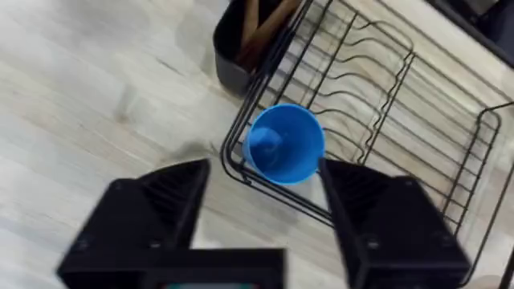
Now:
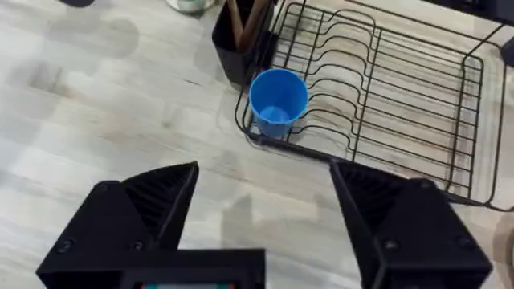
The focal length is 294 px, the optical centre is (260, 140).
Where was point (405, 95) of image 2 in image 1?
[414, 142]
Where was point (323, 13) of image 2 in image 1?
[355, 14]
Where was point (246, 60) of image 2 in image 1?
[252, 78]
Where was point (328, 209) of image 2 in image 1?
[299, 258]
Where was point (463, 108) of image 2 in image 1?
[464, 170]
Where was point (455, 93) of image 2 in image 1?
[462, 150]
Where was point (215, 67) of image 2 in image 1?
[204, 52]
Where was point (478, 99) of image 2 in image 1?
[482, 164]
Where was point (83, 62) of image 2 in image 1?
out of view
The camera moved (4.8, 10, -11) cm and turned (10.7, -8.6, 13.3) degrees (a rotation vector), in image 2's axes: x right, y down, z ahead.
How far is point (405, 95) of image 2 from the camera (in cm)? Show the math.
In image 1: (414, 142)
Lens distortion: small
With the camera's turn undone = (414, 142) rotated by (-10.7, 8.6, -13.3) degrees = (479, 155)
Shift in x = 479 - 405 = 74 px
Pixels from centre = 479 - 260 = 219 px
Depth = (focal length * move right - pixels from centre * move ahead) / shift = (294 * 4.8 - 219 * (-11)) / 74 = (1411.2 - (-2409)) / 74 = 3820.2 / 74 = 51.6 cm
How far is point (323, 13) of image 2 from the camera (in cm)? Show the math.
In image 1: (355, 14)
Lens distortion: small
With the camera's turn undone = (355, 14) rotated by (-10.7, 8.6, -13.3) degrees = (372, 47)
Shift in x = 372 - 323 = 49 px
Pixels from centre = 372 - 260 = 112 px
Depth = (focal length * move right - pixels from centre * move ahead) / shift = (294 * 4.8 - 112 * (-11)) / 49 = (1411.2 - (-1232)) / 49 = 2643.2 / 49 = 53.9 cm
